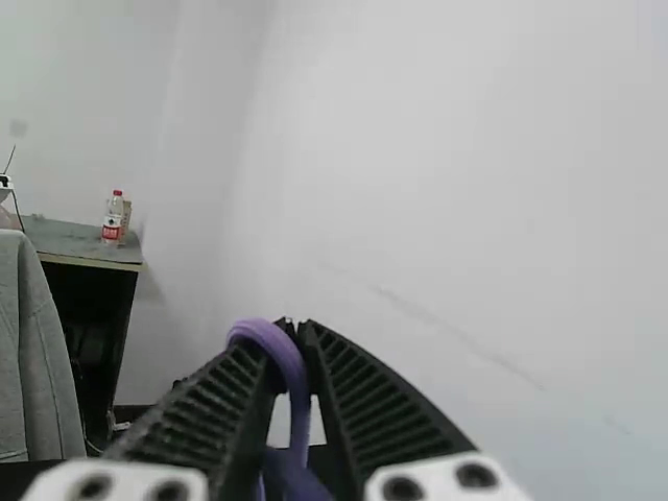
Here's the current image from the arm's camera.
distance from camera to pixel (351, 366)?
a. 11 centimetres b. 19 centimetres c. 7 centimetres d. 4 centimetres
a
which of pixel (163, 460) and pixel (79, 337) does the camera see from farther away
a. pixel (79, 337) b. pixel (163, 460)
a
Nearer to camera: pixel (630, 180), or pixel (294, 286)?
a. pixel (294, 286) b. pixel (630, 180)
b
In the actual world, pixel (351, 366) is how far from pixel (151, 29)?
a. 200 centimetres b. 371 centimetres
a
Check whether the distance from the camera to pixel (92, 296) exceeds 300 centimetres.
a. Yes b. No
b
If I'm looking through this camera, how far away is pixel (151, 29)?
a. 180 centimetres b. 83 centimetres
a
If you measured straight from pixel (630, 180) to pixel (294, 286) with a ruler, what would you get?
a. 86 centimetres b. 21 centimetres c. 10 centimetres d. 42 centimetres
a
